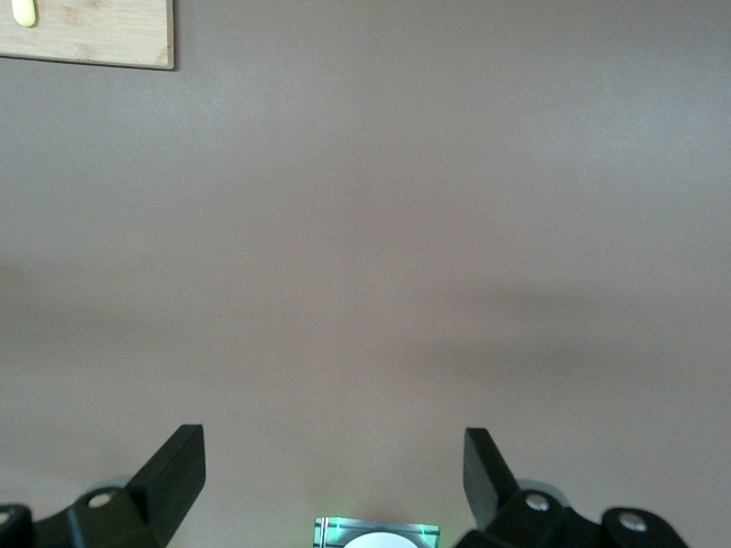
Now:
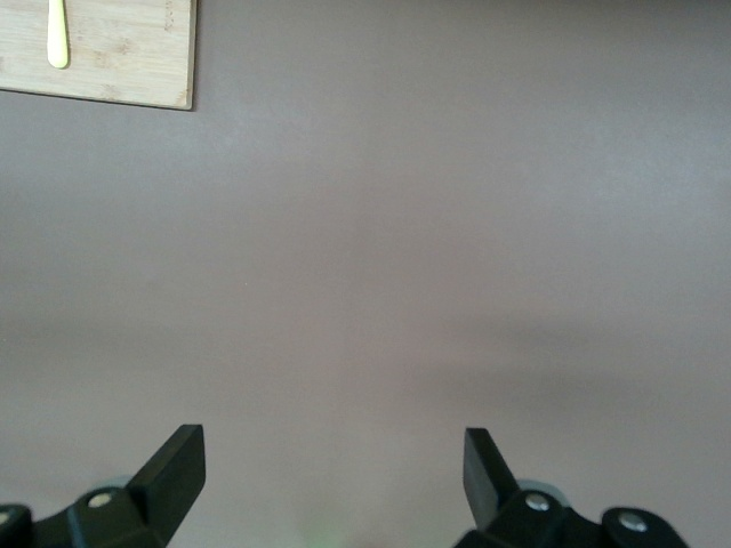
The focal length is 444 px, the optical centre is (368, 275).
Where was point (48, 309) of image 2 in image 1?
[38, 288]
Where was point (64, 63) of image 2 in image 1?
[32, 20]
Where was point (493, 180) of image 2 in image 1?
[497, 134]
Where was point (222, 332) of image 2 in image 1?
[220, 304]
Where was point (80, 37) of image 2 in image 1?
out of view
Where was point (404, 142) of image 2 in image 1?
[402, 96]
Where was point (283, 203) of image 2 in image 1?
[277, 167]
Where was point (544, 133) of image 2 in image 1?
[549, 81]
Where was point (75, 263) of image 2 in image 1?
[63, 238]
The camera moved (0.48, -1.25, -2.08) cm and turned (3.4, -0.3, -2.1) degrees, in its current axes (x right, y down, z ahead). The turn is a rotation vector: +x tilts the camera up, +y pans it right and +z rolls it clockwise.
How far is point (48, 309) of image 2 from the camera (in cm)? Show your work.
In image 1: (38, 288)
Lens distortion: small
With the camera's turn undone = (38, 288) rotated by (-3.4, 0.3, 2.1) degrees = (40, 302)
Disparity in x = 40 - 48 = -8 px, too small to triangulate
Depth ≈ 62.1 cm
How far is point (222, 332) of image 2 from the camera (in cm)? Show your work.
In image 1: (220, 304)
Lens distortion: small
With the camera's turn undone = (220, 304) rotated by (-3.4, 0.3, 2.1) degrees = (220, 325)
Disparity in y = 325 - 332 = -7 px, too small to triangulate
Depth ≈ 62.2 cm
